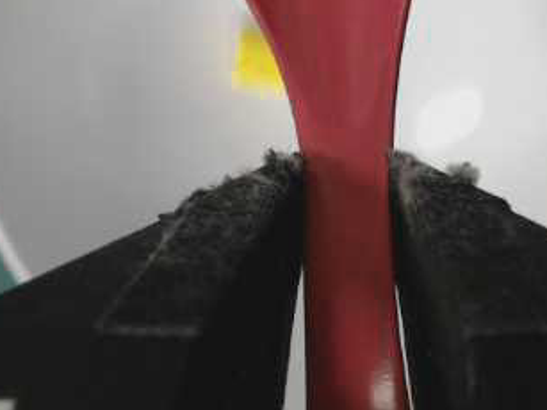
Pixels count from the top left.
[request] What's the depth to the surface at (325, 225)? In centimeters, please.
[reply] 16.1 centimeters
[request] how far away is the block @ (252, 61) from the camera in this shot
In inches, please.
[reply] 12.0 inches
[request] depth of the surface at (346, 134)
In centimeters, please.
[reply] 16.5 centimeters
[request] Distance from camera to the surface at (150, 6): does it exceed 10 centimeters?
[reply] yes
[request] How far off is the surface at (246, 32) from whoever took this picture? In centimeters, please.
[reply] 30.5 centimeters
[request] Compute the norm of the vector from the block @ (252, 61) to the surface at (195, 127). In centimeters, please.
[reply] 2.3 centimeters
